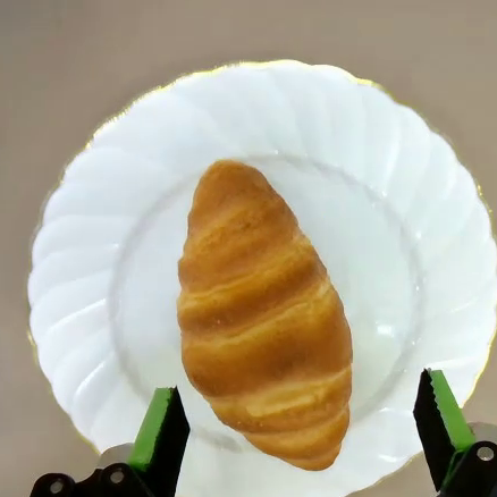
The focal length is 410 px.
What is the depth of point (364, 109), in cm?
15.8
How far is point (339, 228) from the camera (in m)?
0.175
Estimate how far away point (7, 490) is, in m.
0.209
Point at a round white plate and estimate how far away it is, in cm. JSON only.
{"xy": [436, 226], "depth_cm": 17.5}
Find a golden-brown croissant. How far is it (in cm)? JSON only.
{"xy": [261, 329], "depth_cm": 14.5}
